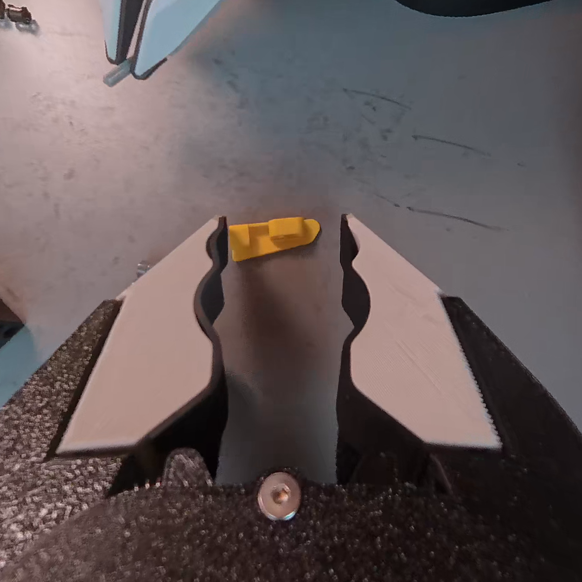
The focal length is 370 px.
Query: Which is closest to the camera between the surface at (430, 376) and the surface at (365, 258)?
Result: The surface at (430, 376)
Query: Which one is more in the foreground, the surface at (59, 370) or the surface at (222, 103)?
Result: The surface at (59, 370)
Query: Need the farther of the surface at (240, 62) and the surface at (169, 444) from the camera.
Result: The surface at (240, 62)
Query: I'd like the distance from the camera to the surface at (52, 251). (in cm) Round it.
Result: 16 centimetres
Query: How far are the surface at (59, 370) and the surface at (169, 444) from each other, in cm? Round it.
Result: 3 centimetres
